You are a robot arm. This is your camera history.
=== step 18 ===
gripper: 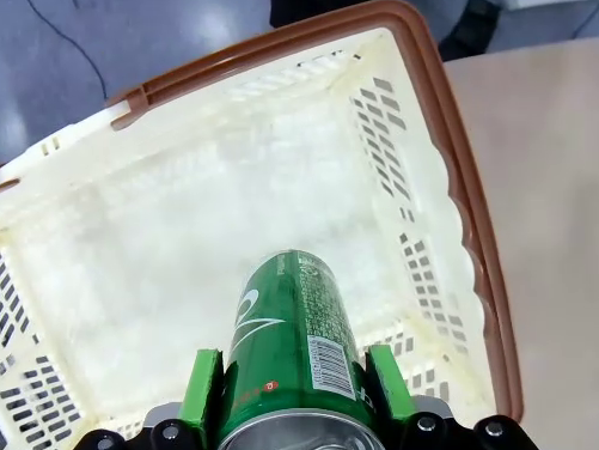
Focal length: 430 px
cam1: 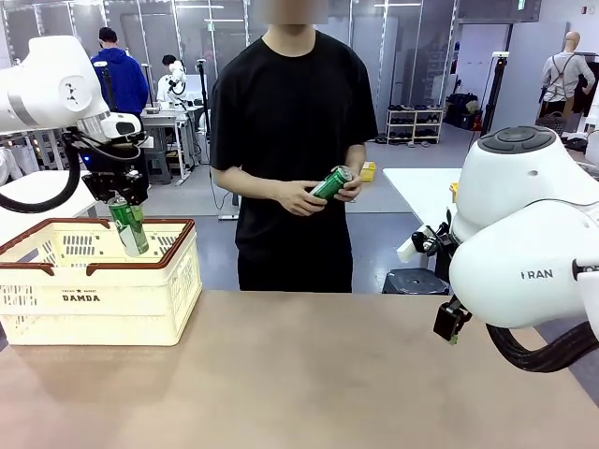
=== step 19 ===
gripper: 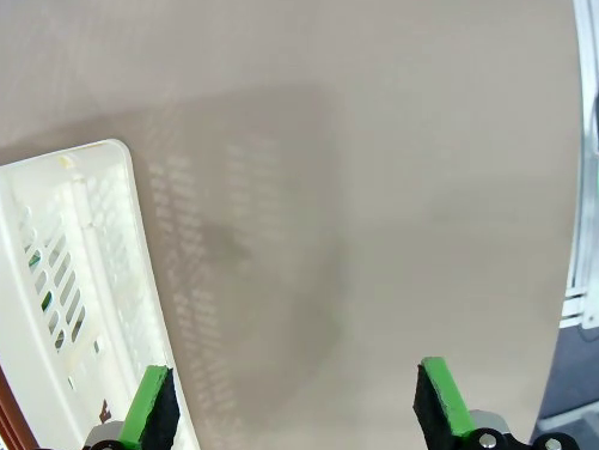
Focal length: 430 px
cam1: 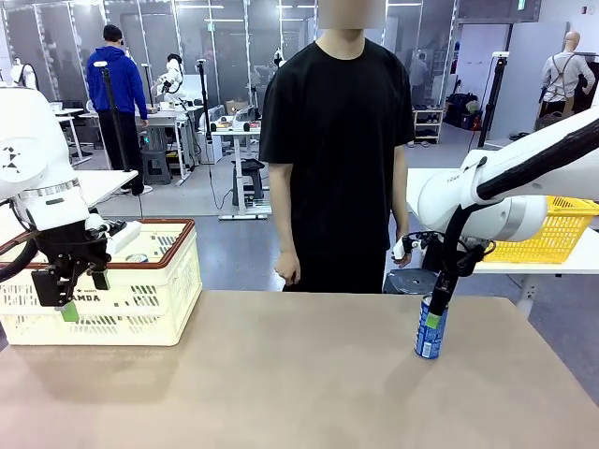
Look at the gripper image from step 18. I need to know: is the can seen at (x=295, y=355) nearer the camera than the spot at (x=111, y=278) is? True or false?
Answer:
True.
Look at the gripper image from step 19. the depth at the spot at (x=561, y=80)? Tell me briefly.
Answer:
The depth of the spot at (x=561, y=80) is 0.297 m.
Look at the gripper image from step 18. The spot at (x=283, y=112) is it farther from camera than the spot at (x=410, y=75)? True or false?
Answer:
True.
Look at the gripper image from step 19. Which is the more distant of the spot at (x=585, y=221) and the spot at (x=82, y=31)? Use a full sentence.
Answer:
Of the spot at (x=585, y=221) and the spot at (x=82, y=31), the more distant from the viewpoint is the spot at (x=585, y=221).
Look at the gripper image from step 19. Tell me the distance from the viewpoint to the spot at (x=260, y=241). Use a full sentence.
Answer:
Looking through the camera, the spot at (x=260, y=241) is about 0.329 m away.
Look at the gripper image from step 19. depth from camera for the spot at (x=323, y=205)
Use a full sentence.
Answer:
The estimated depth of the spot at (x=323, y=205) from the camera is 0.322 m.
